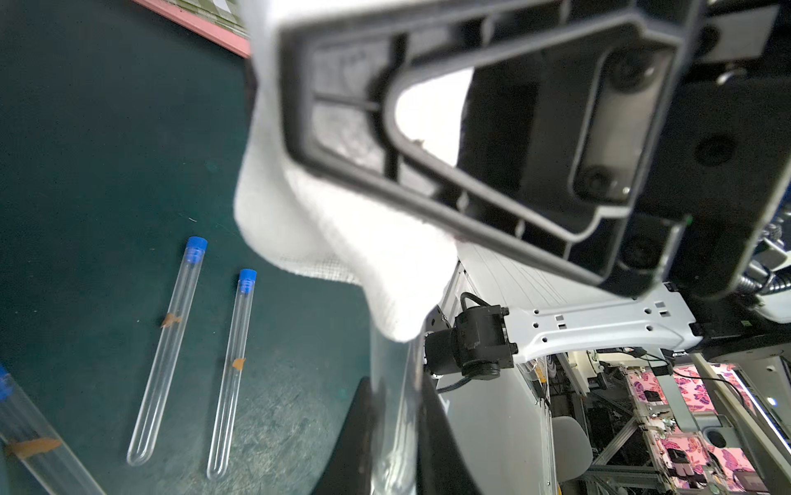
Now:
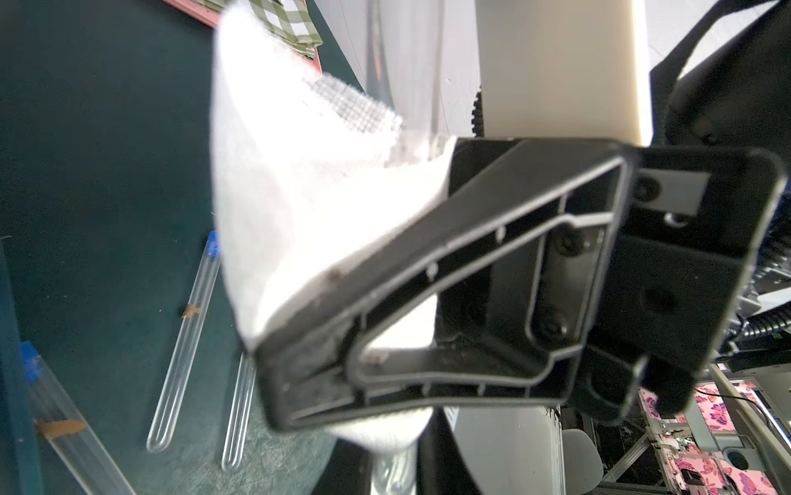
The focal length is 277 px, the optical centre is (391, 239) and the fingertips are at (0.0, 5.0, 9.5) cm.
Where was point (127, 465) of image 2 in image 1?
[107, 480]
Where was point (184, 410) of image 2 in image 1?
[166, 421]
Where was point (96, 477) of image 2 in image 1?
[74, 493]
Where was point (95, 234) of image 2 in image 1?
[65, 245]
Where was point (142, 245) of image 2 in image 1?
[116, 255]
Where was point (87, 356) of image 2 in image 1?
[60, 371]
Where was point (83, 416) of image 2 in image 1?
[58, 432]
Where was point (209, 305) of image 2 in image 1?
[189, 313]
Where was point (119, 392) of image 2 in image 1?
[96, 407]
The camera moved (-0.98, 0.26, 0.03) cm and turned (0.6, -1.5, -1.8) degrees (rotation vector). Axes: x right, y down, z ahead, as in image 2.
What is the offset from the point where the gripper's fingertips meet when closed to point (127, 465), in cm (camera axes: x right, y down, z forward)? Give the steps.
In image 1: (107, 480)
Lens distortion: small
Corrected for the turn = (107, 480) rotated by (-0.6, 1.5, 1.8) degrees = (112, 470)
Disparity in x = 112 − 127 = -15 px
Pixels from centre = 112 − 391 = -279 px
Depth = (focal length × move right − pixels from centre × move ahead) ÷ disparity = (277 × (-0.98) − (-279) × 0.03) ÷ (-15) = (-271.46 − (-8.37)) ÷ (-15) = -263.09 ÷ (-15) = 17.5 cm
Right of the camera ≈ -16.7 cm
Down from the camera ≈ 13.4 cm
From the fingertips = (right, down, depth) − fingertips = (-16.7, 13.4, 17.5) − (0.0, 5.0, 9.5) = (-16.7, 8.4, 8.0) cm
Would the fingertips close on that exact spot? no
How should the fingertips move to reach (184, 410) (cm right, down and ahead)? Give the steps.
In image 1: (166, 421)
Lens distortion: small
Corrected for the turn = (166, 421) rotated by (-0.6, 1.5, 1.8) degrees = (171, 414)
Disparity in x = 171 − 184 = -13 px
Pixels from centre = 171 − 391 = -220 px
Depth = (focal length × move right − pixels from centre × move ahead) ÷ disparity = (277 × (-0.98) − (-220) × 0.03) ÷ (-13) = (-271.46 − (-6.6)) ÷ (-13) = -264.86 ÷ (-13) = 20.4 cm
Right of the camera ≈ -15.3 cm
Down from the camera ≈ 11.8 cm
From the fingertips = (right, down, depth) − fingertips = (-15.3, 11.8, 20.4) − (0.0, 5.0, 9.5) = (-15.3, 6.8, 10.9) cm
Would the fingertips close on that exact spot? no
